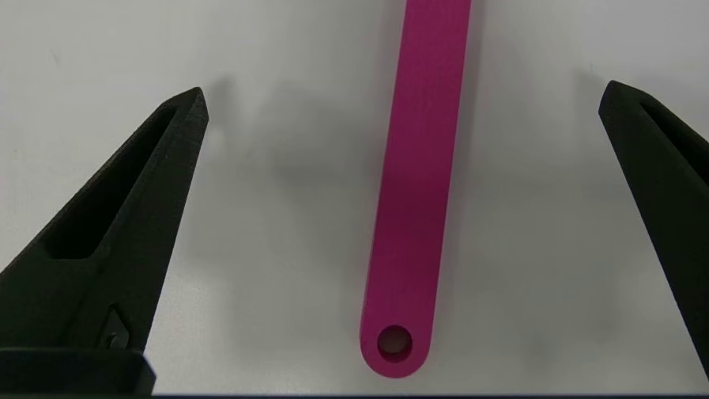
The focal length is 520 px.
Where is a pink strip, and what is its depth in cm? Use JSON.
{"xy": [397, 320], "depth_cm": 12.8}
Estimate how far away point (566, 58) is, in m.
0.15
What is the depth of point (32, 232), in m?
0.14
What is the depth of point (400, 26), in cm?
14.8
